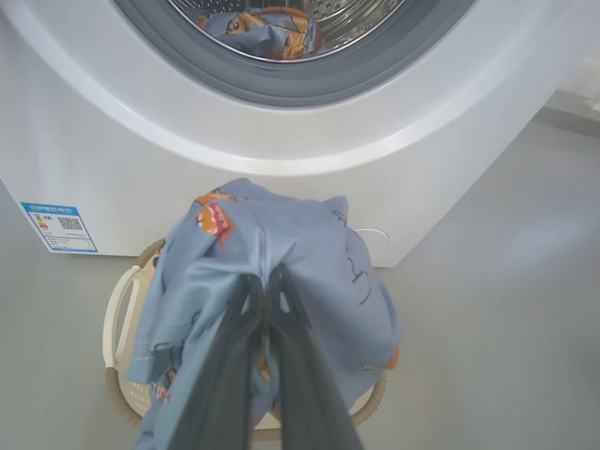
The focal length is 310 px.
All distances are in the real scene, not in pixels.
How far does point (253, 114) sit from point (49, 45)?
182 mm

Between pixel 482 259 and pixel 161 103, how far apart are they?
69.0 cm

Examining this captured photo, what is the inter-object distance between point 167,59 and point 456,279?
24.55 inches

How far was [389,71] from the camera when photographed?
0.299 meters

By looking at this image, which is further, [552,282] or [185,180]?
[552,282]

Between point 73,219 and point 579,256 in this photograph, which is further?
point 579,256

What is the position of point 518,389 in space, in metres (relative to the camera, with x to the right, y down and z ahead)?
(0.358, 0.271, 0.522)

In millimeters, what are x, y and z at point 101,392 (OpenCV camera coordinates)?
(-248, 211, 362)

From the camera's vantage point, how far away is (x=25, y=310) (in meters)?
0.389

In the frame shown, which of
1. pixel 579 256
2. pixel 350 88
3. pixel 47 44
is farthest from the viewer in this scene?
pixel 579 256

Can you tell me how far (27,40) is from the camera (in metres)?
0.205

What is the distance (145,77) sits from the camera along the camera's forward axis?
0.262 metres

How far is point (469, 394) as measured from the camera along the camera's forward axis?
496 millimetres

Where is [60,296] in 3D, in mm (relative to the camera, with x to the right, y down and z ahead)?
(-346, 105, 412)

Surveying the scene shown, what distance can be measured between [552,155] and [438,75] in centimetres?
108.2

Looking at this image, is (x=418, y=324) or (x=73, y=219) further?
(x=418, y=324)

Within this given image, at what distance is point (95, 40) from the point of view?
23.0 centimetres

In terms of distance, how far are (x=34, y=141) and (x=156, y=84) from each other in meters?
0.137

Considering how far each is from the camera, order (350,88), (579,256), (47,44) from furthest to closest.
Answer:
(579,256)
(350,88)
(47,44)

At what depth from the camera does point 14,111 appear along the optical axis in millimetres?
244

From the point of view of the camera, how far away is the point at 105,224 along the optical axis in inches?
14.99

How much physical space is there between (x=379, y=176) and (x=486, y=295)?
41.0 cm

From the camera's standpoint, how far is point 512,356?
55.8 centimetres
